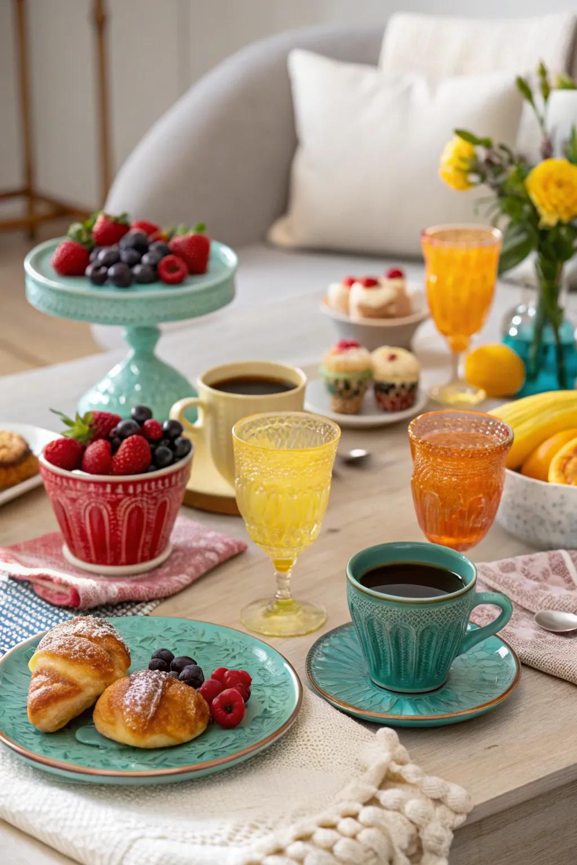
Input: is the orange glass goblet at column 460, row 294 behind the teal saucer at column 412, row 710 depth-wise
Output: Yes
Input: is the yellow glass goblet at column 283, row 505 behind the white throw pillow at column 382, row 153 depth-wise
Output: No
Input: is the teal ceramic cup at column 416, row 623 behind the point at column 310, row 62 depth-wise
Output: No
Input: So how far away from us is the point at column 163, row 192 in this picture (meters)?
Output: 2.741 m or so.
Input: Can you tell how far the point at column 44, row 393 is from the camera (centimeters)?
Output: Looks like 184.2 cm.
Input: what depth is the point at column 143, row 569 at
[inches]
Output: I'd say 56.2 in.
